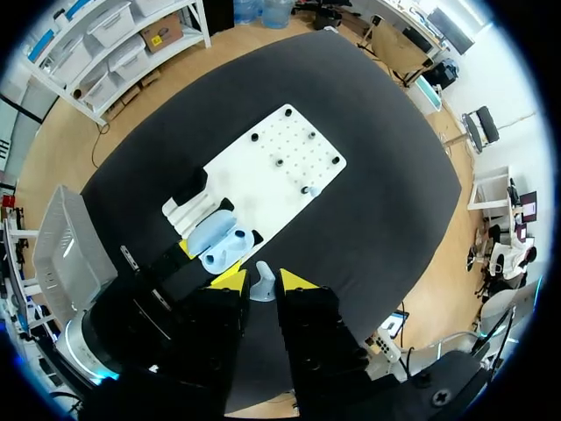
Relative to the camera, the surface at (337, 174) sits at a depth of thirty-one centimetres.
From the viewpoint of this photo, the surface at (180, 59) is one hundred nine centimetres away.
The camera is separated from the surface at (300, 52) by thirty-three centimetres.
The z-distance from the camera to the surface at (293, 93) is thirty-two centimetres.
